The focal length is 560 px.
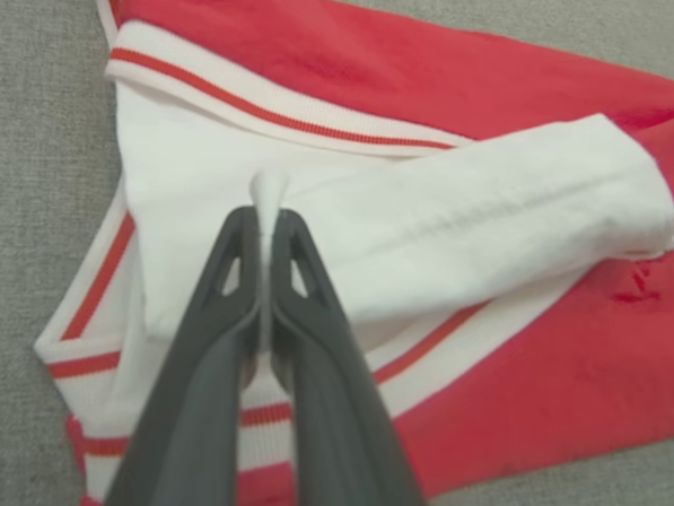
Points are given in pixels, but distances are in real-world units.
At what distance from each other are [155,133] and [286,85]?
0.152 ft

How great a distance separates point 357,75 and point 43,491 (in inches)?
5.75

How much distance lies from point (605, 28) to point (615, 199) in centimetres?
19.0

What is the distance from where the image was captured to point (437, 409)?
14.8cm

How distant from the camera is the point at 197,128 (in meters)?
0.150

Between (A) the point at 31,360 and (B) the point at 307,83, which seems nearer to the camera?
(A) the point at 31,360

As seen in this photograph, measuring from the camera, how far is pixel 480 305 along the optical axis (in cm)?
16.3

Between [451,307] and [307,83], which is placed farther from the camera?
[307,83]

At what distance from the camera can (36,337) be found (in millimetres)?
124

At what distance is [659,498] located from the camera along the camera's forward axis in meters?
0.184

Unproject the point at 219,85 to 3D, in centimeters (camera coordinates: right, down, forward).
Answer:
(-3.4, -4.9, 15.5)

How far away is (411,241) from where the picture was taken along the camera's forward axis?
14.0 centimetres

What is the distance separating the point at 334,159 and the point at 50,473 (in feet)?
0.358

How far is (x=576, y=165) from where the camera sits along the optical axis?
0.154 metres

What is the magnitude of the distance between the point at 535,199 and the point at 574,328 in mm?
48

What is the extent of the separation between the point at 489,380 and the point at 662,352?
0.209 feet

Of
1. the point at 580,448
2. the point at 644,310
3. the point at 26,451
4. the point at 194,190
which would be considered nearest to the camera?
the point at 26,451

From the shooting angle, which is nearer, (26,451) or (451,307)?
(26,451)

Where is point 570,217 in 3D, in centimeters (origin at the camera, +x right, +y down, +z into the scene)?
(5.8, -0.9, 14.9)

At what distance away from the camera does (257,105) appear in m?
0.161

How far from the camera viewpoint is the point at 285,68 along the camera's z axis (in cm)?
16.7

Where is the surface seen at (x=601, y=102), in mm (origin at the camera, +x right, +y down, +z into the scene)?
(106, -61, 235)

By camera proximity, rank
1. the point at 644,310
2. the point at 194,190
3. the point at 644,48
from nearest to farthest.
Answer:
the point at 194,190, the point at 644,310, the point at 644,48
